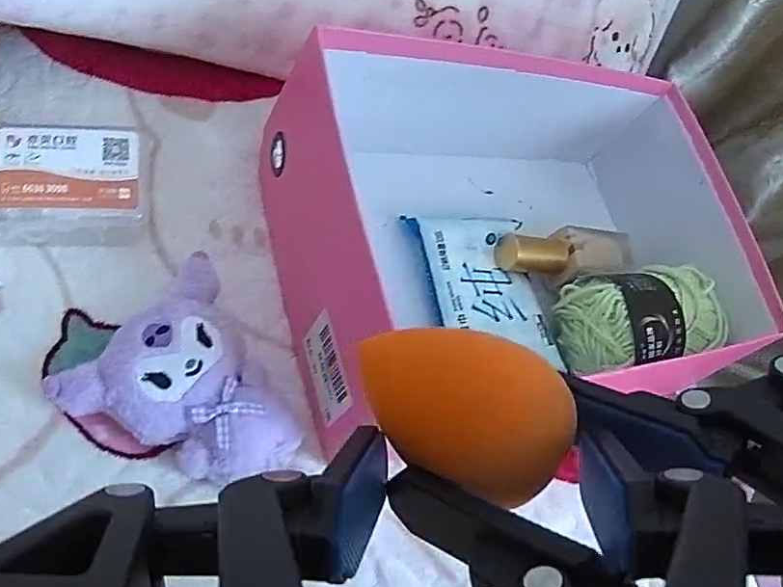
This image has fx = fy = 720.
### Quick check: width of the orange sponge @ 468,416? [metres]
0.03m

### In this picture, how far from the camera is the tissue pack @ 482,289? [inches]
17in

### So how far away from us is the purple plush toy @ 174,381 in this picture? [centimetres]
31cm

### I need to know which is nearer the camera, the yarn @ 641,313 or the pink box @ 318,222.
The pink box

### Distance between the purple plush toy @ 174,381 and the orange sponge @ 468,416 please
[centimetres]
21cm

